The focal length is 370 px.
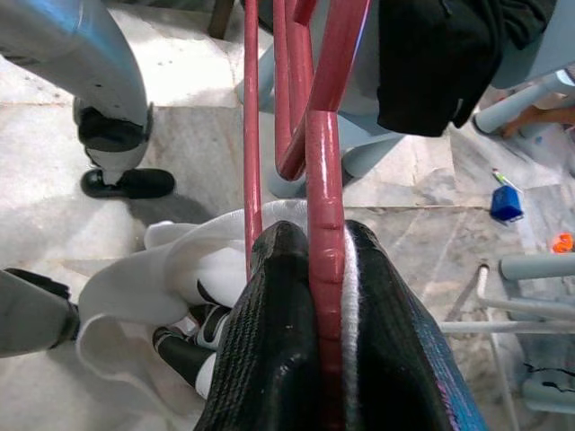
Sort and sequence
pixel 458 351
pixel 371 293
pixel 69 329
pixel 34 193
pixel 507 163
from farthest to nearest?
pixel 507 163, pixel 458 351, pixel 34 193, pixel 69 329, pixel 371 293

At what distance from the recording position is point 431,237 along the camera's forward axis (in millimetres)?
1077

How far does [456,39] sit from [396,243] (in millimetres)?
646

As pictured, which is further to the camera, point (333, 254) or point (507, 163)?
point (507, 163)

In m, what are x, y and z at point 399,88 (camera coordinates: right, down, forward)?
(0.166, -0.184, 0.539)

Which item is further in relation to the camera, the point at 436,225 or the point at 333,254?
the point at 436,225

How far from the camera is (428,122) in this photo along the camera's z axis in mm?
586

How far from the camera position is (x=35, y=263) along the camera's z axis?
69.2 cm

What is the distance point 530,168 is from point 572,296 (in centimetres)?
46.0

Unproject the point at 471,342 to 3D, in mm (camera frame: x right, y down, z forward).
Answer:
(529, 377, 1041)

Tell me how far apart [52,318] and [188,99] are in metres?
0.64

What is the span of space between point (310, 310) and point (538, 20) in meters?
0.66

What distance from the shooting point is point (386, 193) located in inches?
41.57

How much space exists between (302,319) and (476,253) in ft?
4.01

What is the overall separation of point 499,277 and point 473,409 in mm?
1270

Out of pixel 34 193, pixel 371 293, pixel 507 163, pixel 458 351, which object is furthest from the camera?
pixel 507 163

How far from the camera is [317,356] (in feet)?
0.19

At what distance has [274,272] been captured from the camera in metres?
0.07

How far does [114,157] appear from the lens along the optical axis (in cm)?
51.4

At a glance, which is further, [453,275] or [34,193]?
[453,275]

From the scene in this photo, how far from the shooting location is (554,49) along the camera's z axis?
0.57m

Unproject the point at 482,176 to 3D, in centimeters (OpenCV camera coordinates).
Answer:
(65.6, -11.9, 121.6)

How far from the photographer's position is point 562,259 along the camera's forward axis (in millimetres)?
1002
